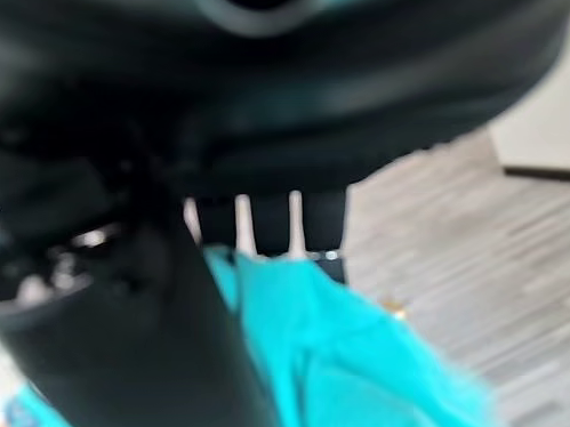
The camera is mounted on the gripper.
depth at the spot at pixel (107, 376):
6.3cm
range the spot at pixel (8, 276) to the spot at pixel (251, 298):
6.8cm
camera-nearest of the spot at pixel (251, 298) and the spot at pixel (8, 276):
The spot at pixel (8, 276)
closer to viewer the spot at pixel (272, 365) vs the spot at pixel (169, 198):
The spot at pixel (169, 198)
the spot at pixel (295, 131) depth:
6.2cm
